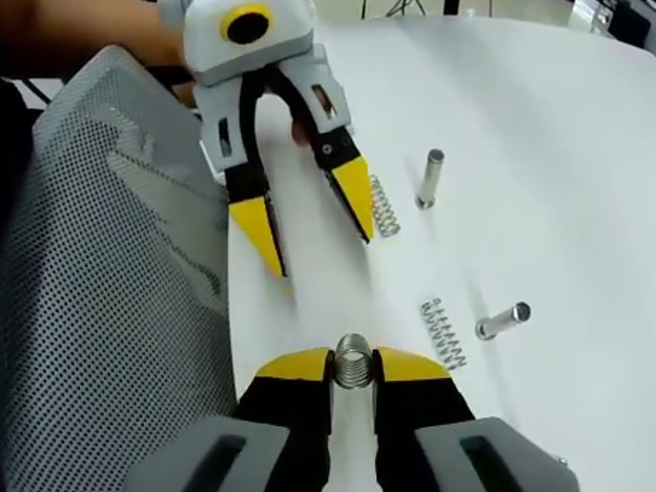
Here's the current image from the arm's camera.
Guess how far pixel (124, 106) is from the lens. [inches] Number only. 7.5
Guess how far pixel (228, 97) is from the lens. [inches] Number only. 6.3
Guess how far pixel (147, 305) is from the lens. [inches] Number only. 7.5
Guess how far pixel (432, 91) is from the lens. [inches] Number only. 12.0
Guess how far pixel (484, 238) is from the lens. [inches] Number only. 8.6
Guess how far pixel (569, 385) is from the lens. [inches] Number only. 6.0
